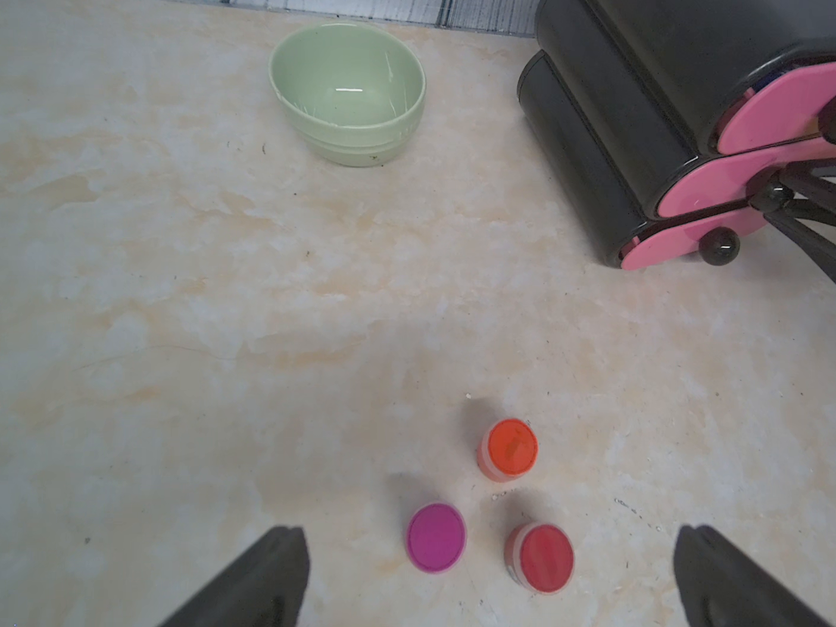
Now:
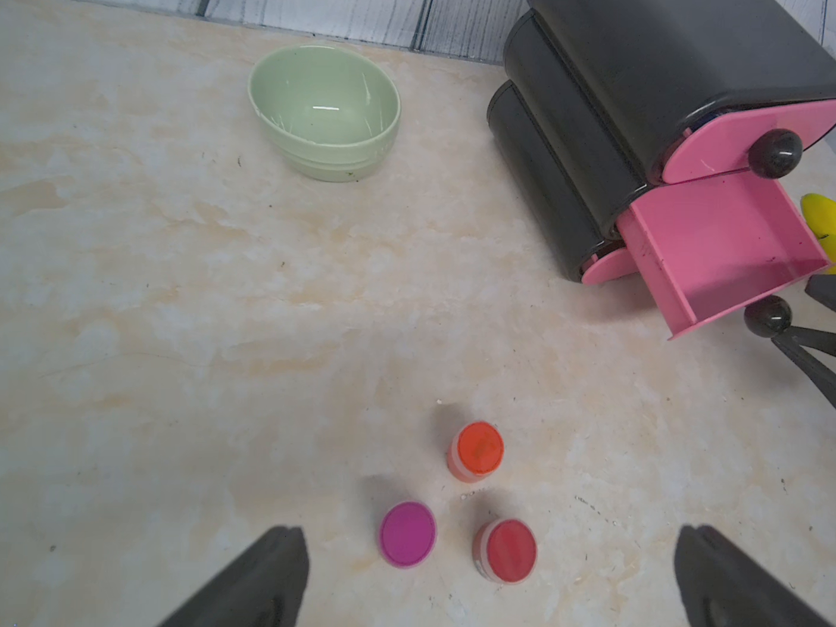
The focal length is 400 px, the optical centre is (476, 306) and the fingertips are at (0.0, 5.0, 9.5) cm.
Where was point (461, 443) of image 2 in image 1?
[492, 441]
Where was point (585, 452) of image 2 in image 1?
[625, 452]
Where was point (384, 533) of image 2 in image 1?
[411, 534]
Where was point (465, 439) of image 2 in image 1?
[496, 437]
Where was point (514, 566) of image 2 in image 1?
[549, 573]
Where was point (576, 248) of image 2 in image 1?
[614, 230]
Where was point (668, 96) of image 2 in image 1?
[727, 52]
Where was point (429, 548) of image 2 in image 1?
[458, 552]
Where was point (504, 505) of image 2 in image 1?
[538, 507]
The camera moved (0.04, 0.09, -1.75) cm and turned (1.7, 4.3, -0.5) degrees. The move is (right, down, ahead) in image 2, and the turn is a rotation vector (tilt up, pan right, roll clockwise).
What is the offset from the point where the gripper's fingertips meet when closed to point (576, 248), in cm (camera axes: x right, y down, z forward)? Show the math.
Match in image 1: (614, 230)
Lens distortion: small
Corrected for the turn = (614, 230) rotated by (-1.7, -4.3, 0.5) degrees = (581, 245)
Parallax in x = 581 - 576 = 5 px, too small to triangulate
Depth ≈ 33.0 cm
Right of the camera ≈ 8.2 cm
Down from the camera ≈ -4.6 cm
From the fingertips = (right, down, depth) - fingertips = (8.2, -4.6, 33.0) - (0.0, 5.0, 9.5) = (8.2, -9.6, 23.5) cm
If I closed now, would that point be between the fingertips? no
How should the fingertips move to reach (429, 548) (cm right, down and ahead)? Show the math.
Match in image 1: (458, 552)
Lens distortion: small
Corrected for the turn = (458, 552) rotated by (-1.7, -4.3, 0.5) degrees = (425, 570)
Parallax in y = 570 - 548 = 22 px
Pixels from centre = 570 - 306 = 264 px
Depth = (focal length * move down - pixels from centre * move ahead) / parallax = (400 * 0.09 - 264 * (-1.75)) / 22 = (36 - (-462)) / 22 = 498 / 22 = 22.6 cm
Right of the camera ≈ -2.7 cm
Down from the camera ≈ 12.8 cm
From the fingertips = (right, down, depth) - fingertips = (-2.7, 12.8, 22.6) - (0.0, 5.0, 9.5) = (-2.7, 7.8, 13.1) cm
If I closed now, would that point be between the fingertips? no
